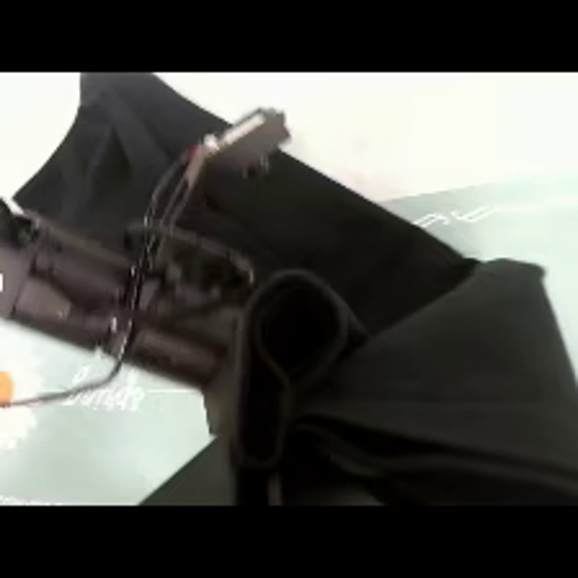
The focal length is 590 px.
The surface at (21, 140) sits 62.4 centimetres from the camera.
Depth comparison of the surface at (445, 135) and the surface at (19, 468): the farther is the surface at (19, 468).
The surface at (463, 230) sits 39.0 centimetres from the camera.
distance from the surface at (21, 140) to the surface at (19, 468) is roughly 34.2 centimetres
